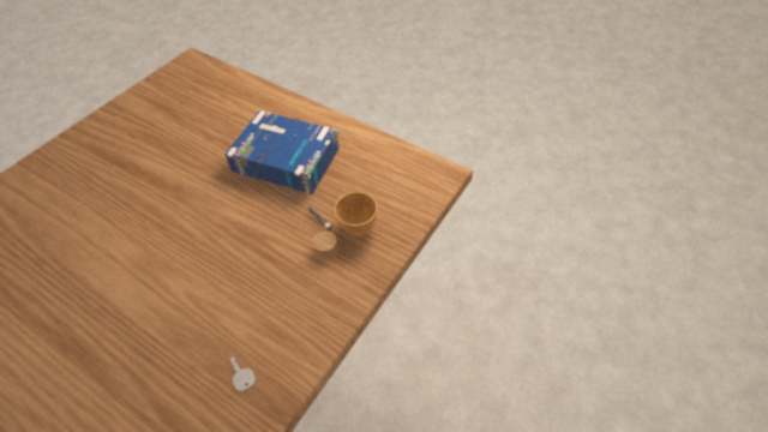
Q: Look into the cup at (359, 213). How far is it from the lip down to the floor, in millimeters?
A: 45 millimeters
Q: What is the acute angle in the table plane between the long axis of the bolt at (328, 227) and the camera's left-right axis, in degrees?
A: 50°
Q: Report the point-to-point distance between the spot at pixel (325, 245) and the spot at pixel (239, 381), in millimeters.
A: 221 millimeters
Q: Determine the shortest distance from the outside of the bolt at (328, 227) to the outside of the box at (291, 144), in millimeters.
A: 30 millimeters
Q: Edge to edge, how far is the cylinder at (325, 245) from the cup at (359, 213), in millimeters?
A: 16 millimeters
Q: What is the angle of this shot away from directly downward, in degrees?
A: 37°
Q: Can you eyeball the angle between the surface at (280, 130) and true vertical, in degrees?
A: 90°
